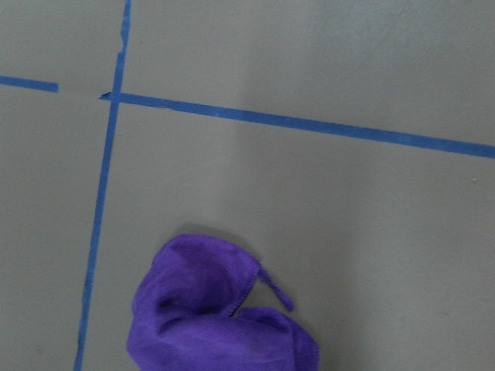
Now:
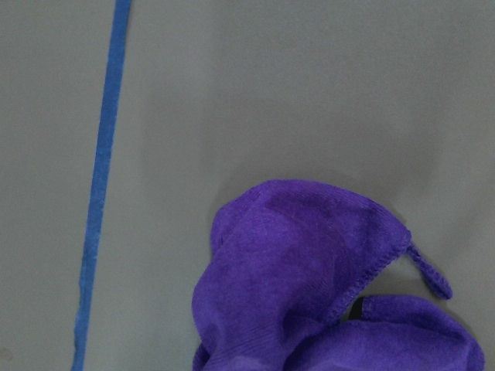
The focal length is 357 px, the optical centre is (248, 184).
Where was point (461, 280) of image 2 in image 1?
[301, 297]
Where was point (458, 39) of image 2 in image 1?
[276, 154]
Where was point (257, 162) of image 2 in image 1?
[178, 225]
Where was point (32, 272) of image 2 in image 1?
[56, 294]
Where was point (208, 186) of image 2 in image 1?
[152, 239]
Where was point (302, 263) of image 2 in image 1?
[181, 278]
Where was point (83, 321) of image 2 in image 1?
[83, 327]
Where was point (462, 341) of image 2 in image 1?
[286, 331]
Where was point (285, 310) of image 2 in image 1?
[162, 298]
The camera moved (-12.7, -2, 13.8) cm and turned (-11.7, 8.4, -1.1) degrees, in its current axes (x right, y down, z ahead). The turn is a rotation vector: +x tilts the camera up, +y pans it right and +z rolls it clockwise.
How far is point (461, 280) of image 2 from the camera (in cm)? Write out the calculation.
In image 1: (301, 297)
Lens distortion: small
Without the rotation = (301, 297) rotated by (11.7, -8.4, 1.1) degrees = (246, 220)
Parallax in x = 246 − 461 = -215 px
Pixels from centre = 246 − 248 = -2 px
Depth = (focal length × move right − pixels from centre × move ahead) ÷ parallax = (357 × (-12.7) − (-2) × 13.8) ÷ (-215) = (-4533.9 − (-27.6)) ÷ (-215) = -4506.3 ÷ (-215) = 21.0 cm
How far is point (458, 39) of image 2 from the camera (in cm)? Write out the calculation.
In image 1: (276, 154)
Lens distortion: small
Without the rotation = (276, 154) rotated by (11.7, -8.4, 1.1) degrees = (225, 78)
Parallax in x = 225 − 458 = -233 px
Pixels from centre = 225 − 248 = -23 px
Depth = (focal length × move right − pixels from centre × move ahead) ÷ parallax = (357 × (-12.7) − (-23) × 13.8) ÷ (-233) = (-4533.9 − (-317.4)) ÷ (-233) = -4216.5 ÷ (-233) = 18.1 cm
